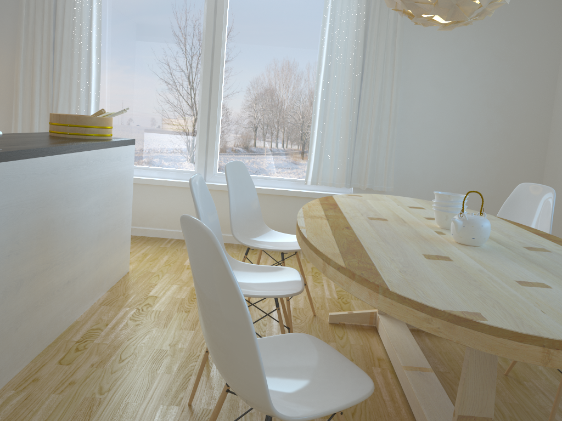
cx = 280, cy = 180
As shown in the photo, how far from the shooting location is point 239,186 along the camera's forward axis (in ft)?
9.39

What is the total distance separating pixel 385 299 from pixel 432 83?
341 centimetres

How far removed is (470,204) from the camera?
4.43 m

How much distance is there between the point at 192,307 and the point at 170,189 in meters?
1.75

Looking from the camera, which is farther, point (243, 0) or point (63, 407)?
point (243, 0)

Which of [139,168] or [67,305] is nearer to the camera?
[67,305]

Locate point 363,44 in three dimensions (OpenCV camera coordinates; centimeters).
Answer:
(71, -117, 419)

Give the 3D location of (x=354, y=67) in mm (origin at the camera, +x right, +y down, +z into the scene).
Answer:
(642, -981, 4223)

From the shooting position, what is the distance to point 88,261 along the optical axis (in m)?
2.72

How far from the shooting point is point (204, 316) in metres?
1.21

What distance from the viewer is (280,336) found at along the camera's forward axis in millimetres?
1524

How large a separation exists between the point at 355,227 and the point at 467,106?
2.77 m

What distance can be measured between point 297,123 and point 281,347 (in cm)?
316

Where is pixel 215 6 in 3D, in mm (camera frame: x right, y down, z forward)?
(-586, -1566, 4376)

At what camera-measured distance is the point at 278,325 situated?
2760 mm

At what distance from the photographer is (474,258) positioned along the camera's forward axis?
1.69 metres

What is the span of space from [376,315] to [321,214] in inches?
34.9

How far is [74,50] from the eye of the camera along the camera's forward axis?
4.23 metres

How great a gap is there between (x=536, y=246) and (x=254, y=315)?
1586mm

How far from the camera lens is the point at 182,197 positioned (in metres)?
4.47

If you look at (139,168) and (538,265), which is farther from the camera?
(139,168)

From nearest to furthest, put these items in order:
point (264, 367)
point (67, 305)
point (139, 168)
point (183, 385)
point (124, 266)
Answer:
point (264, 367)
point (183, 385)
point (67, 305)
point (124, 266)
point (139, 168)

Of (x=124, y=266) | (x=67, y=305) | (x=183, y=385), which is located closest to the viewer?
(x=183, y=385)
